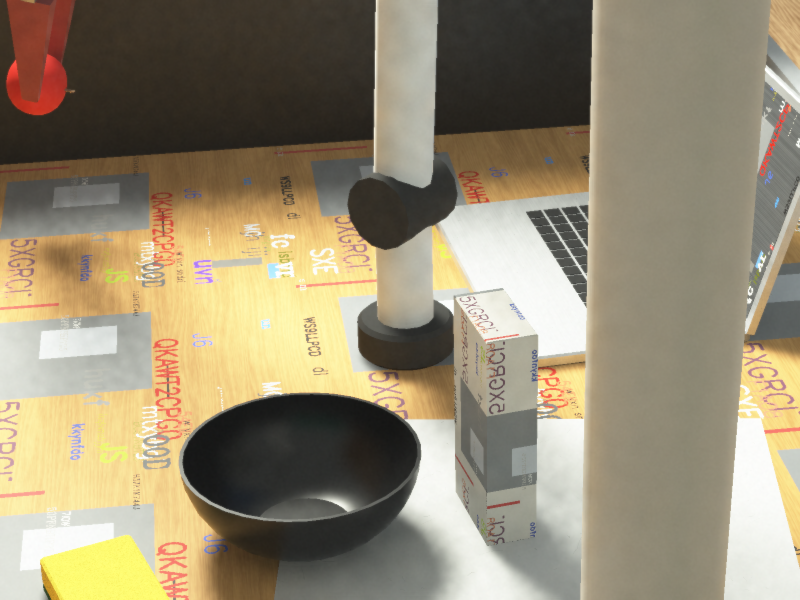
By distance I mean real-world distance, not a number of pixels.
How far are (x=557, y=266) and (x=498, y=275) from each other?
6.1 cm

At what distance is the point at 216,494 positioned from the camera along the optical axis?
5.004 feet

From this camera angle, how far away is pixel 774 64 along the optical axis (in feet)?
6.90

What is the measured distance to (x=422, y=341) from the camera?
1.73m

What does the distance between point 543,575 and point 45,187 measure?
0.89m

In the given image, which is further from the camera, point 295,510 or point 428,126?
point 428,126

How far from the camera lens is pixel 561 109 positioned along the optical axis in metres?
2.23

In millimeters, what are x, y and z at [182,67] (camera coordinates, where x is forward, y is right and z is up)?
(2150, -240, 257)

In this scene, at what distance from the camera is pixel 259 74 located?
2164mm

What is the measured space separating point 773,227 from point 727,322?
2.692ft

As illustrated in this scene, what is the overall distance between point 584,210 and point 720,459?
1.02 m

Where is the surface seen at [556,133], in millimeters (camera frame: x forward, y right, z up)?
(2221, 179, 190)

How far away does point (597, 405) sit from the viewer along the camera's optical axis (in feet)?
3.26

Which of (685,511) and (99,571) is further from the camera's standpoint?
(99,571)

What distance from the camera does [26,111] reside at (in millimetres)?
1939

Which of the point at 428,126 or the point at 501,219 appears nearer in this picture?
the point at 428,126

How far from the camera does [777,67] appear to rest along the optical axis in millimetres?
2093
